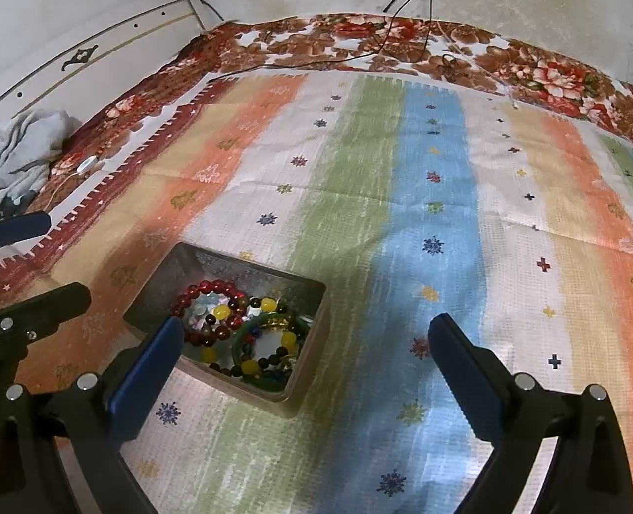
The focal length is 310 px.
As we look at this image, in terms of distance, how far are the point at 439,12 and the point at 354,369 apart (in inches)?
42.13

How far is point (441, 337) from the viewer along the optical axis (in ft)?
0.344

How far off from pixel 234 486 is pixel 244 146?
44.9 centimetres

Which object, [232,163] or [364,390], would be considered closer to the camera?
[364,390]

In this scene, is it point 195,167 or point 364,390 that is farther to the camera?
point 195,167

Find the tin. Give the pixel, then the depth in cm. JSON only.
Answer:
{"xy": [189, 268], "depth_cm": 26.9}

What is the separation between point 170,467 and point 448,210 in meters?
0.388

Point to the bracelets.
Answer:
[209,305]

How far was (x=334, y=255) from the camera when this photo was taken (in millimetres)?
312

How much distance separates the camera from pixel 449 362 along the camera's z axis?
0.097 meters

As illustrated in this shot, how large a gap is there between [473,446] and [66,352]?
39.9 cm

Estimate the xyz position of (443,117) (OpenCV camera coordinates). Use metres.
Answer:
(0.234, -0.248, 0.476)

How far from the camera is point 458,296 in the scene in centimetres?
26.7

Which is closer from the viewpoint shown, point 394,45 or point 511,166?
point 511,166

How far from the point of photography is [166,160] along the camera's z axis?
455 millimetres

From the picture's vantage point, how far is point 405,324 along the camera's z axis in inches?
10.06

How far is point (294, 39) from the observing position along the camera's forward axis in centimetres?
77.1

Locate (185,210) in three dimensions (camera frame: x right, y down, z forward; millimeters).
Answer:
(-171, -59, 369)

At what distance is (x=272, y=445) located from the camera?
20.0 centimetres
